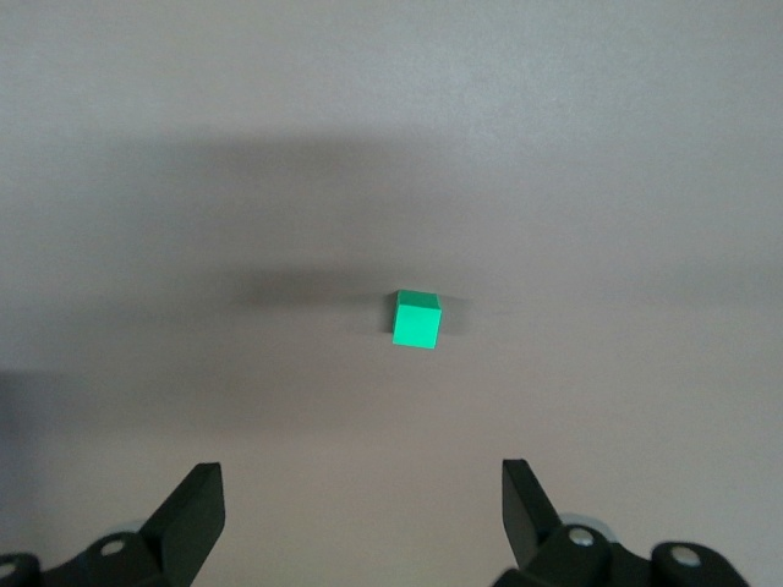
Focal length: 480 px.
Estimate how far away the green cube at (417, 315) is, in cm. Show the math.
True size ≈ 4.5 cm
Opposite edges: (414, 345), (421, 293)
Size in the image = √((421 - 414)² + (345 - 293)²) = 52 px
Distance from the camera = focal length · true size / size in the image = 480 · 4.5 / 52 = 41.5 cm
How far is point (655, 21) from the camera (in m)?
0.34
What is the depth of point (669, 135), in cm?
36.8
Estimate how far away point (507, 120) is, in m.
0.37
